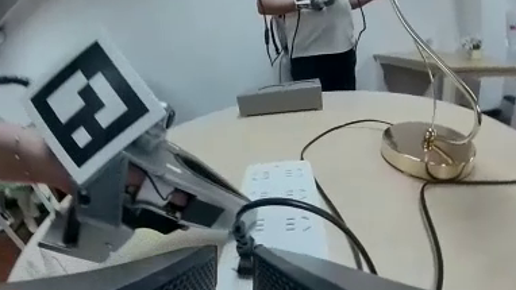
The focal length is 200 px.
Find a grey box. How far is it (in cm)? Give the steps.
Location: (303, 95)
Endpoints: (238, 102), (320, 94)
Apparent size = √((320 − 238)² + (102 − 94)²) = 82 px
Physical size ≈ 22.3 cm
Distance = focal length × physical size / apparent size = 200 × 22.3 / 82 = 54.4 cm
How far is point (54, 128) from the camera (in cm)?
9.1
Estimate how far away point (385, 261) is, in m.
0.147
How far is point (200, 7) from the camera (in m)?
1.396
